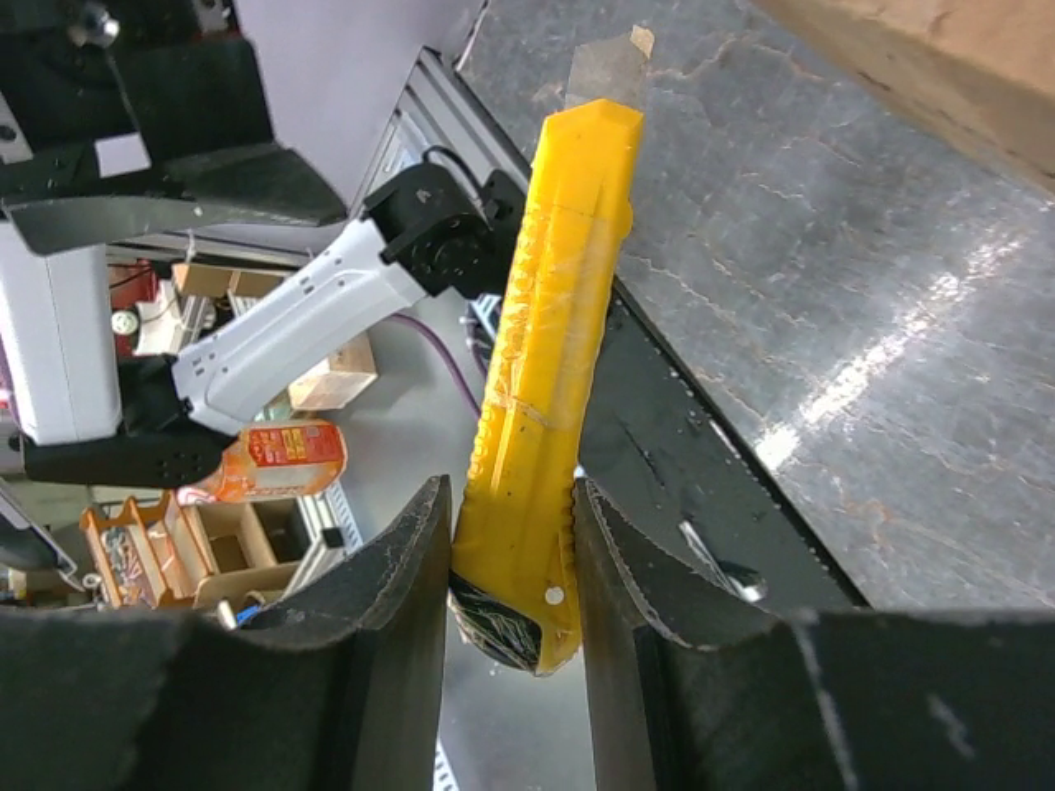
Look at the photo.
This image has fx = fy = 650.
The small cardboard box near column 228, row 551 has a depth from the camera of 266.6 centimeters.
